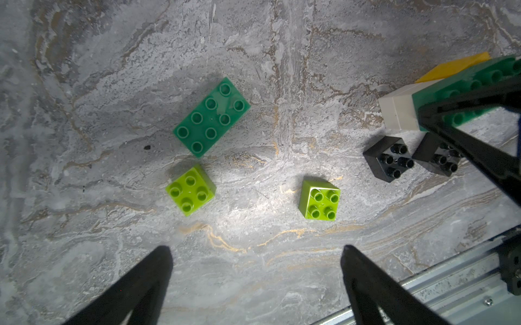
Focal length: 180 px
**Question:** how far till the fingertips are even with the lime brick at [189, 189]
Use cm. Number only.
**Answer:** 6.9

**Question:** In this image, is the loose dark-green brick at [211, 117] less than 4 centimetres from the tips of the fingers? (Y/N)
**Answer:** N

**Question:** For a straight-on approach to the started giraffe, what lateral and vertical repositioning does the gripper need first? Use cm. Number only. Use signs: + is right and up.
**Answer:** (+13.4, +4.5)

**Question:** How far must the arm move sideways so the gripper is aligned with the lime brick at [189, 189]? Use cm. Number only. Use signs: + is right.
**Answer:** -5.9

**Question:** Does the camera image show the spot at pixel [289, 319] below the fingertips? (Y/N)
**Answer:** Y

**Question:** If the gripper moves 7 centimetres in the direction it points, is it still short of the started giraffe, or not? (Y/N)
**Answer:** Y

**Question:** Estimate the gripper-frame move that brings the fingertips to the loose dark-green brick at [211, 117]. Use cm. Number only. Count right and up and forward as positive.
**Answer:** (-3.9, +4.4, +9.0)

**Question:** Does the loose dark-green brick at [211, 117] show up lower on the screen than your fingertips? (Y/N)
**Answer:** N

